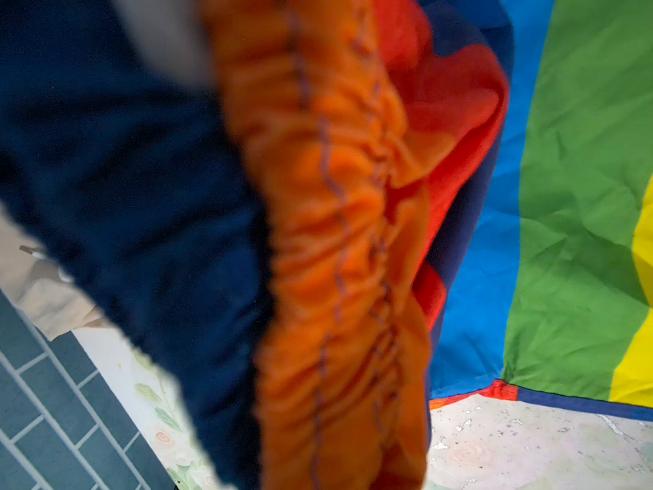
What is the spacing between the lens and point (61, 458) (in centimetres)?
33.8

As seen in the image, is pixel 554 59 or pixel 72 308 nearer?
pixel 554 59

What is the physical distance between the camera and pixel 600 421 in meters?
0.24

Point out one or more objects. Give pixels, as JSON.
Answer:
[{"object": "bunched orange waistband", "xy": [334, 255]}]

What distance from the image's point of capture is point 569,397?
23.3 cm

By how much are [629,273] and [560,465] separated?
197mm

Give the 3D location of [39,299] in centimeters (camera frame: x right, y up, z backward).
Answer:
(-31.2, -5.5, -27.9)

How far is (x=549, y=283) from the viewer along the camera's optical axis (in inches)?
8.13

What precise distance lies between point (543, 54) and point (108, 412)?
616 millimetres

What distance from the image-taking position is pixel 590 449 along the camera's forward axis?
252 millimetres

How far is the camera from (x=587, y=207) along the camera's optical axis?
0.19 m

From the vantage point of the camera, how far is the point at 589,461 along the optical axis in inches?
10.07

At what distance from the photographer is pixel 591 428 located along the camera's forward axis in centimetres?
24.4

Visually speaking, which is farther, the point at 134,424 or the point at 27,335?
the point at 134,424

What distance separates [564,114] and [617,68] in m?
0.03

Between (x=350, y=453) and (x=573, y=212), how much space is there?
0.673ft

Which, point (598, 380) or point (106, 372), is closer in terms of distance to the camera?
point (598, 380)

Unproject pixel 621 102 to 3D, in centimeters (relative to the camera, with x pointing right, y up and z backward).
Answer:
(16.8, 7.5, -17.1)
